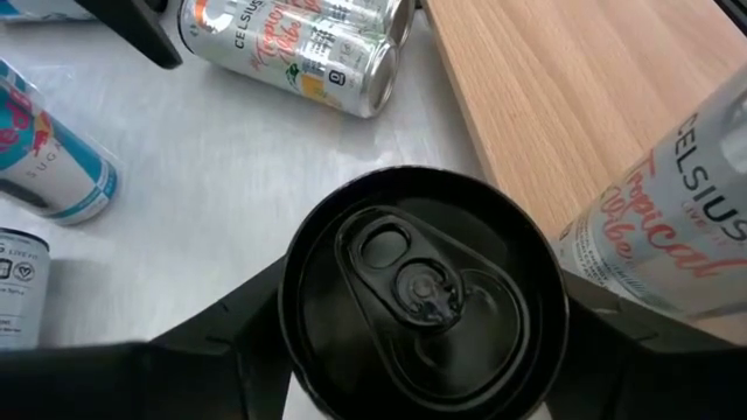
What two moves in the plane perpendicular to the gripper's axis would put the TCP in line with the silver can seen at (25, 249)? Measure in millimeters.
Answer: 202 left / 38 down
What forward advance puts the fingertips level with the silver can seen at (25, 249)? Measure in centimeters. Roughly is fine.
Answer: 9
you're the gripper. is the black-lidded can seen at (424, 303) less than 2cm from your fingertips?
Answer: no
